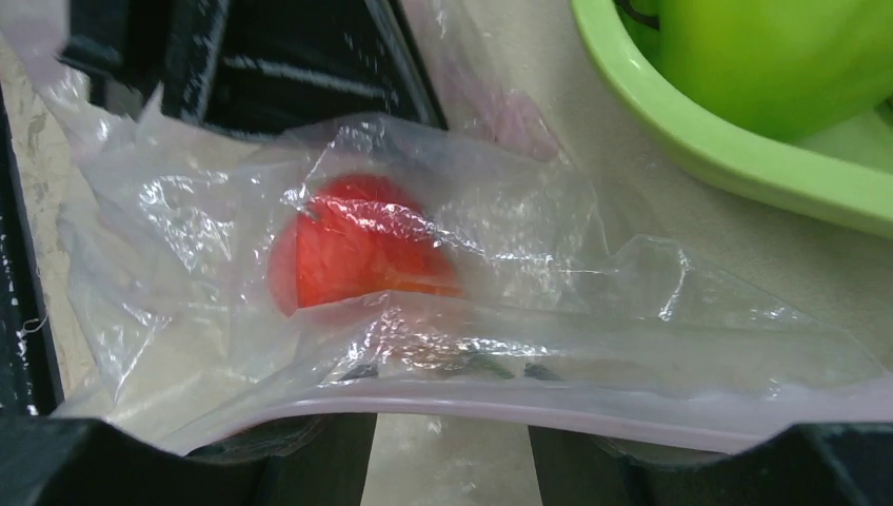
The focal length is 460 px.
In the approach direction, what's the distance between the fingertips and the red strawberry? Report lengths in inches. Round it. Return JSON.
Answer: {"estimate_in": 2}
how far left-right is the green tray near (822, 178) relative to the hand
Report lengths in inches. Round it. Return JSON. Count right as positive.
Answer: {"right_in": 3}
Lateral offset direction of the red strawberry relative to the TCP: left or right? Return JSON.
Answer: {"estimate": "left"}
